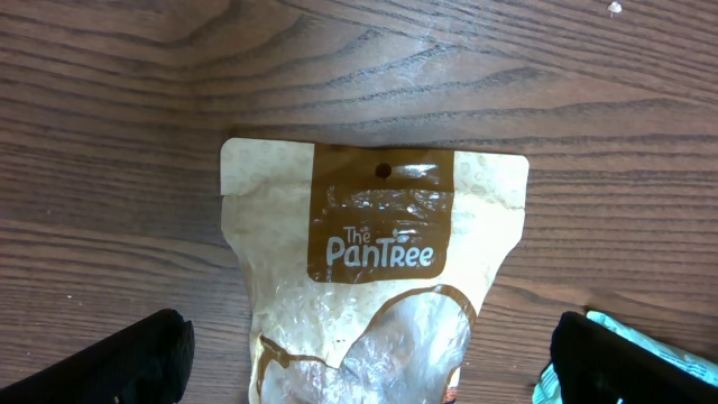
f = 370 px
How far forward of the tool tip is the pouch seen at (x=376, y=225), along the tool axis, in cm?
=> 8.0 centimetres
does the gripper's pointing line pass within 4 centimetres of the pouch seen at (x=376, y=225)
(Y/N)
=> Y
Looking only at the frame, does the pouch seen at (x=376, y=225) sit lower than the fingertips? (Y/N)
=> N
